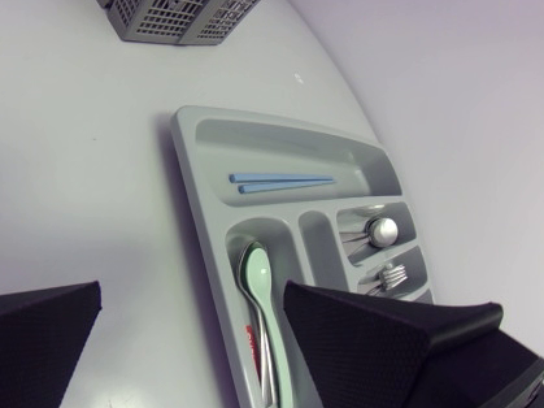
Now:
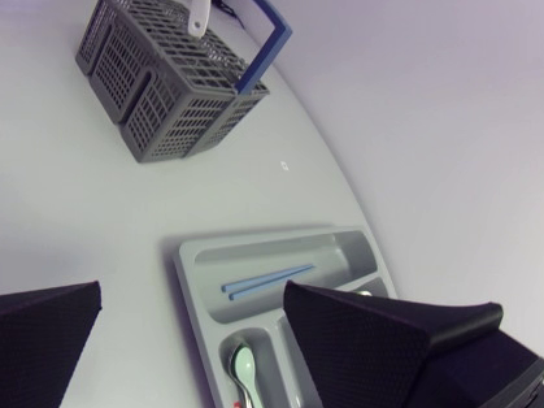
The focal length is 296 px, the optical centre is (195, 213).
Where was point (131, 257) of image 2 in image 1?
[115, 130]
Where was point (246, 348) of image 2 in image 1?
[259, 250]
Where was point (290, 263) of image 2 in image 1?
[307, 169]
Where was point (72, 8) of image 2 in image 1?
out of view
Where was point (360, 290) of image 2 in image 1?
[382, 215]
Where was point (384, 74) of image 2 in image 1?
[399, 6]
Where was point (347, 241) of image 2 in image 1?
[367, 161]
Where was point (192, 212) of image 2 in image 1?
[193, 95]
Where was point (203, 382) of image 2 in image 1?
[203, 293]
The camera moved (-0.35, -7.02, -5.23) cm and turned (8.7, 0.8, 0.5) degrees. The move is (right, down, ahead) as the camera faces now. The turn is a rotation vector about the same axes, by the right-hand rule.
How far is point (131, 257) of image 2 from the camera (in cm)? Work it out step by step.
Same point in image 1: (115, 130)
Lens distortion: too large to triangulate
Estimated depth ≈ 26.7 cm
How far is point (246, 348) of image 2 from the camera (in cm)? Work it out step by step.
Same point in image 1: (259, 250)
Lens distortion: too large to triangulate
Estimated depth ≈ 25.6 cm
